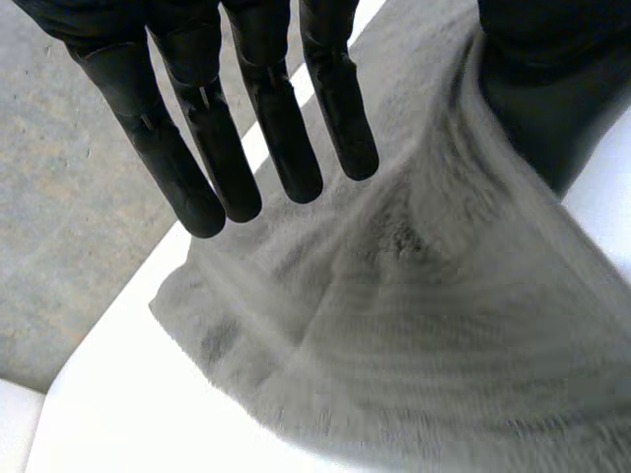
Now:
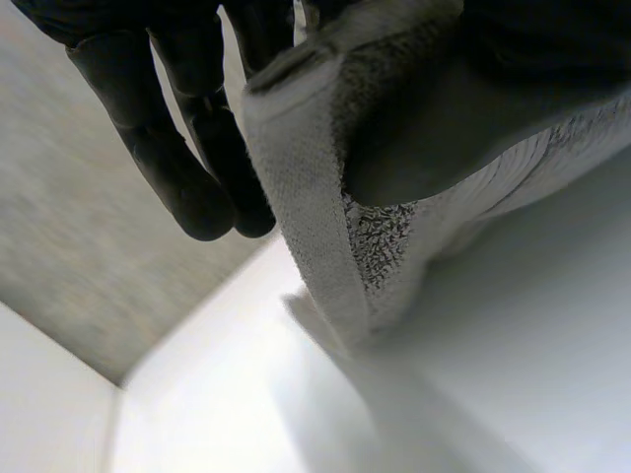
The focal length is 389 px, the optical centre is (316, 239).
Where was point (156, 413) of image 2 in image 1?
[73, 415]
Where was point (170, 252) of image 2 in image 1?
[72, 241]
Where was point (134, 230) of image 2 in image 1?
[22, 222]
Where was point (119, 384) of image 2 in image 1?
[46, 390]
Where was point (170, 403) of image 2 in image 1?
[86, 402]
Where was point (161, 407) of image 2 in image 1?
[78, 407]
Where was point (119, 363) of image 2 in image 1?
[43, 367]
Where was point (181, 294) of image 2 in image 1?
[97, 283]
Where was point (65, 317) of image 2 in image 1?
out of view
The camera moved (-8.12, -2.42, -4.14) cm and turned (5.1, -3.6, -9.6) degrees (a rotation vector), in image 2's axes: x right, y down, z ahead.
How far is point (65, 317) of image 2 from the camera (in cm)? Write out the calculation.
Match in image 1: out of view, so can't triangulate
Depth by eye ≈ 56.8 cm
